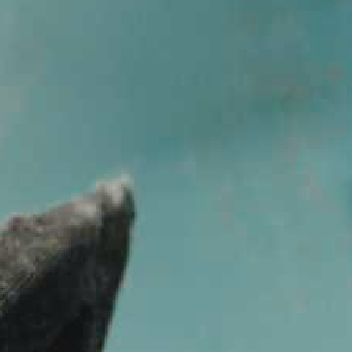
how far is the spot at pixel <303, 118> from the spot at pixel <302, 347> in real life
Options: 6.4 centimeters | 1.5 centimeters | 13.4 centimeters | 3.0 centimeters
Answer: 6.4 centimeters
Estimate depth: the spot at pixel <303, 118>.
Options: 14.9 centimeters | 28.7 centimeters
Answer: 28.7 centimeters
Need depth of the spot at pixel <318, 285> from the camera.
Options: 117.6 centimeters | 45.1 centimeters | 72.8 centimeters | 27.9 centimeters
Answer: 27.9 centimeters
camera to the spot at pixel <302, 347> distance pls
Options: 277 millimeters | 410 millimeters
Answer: 277 millimeters
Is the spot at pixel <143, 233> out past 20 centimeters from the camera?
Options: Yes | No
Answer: Yes
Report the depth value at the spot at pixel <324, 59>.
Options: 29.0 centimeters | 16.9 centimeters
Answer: 29.0 centimeters
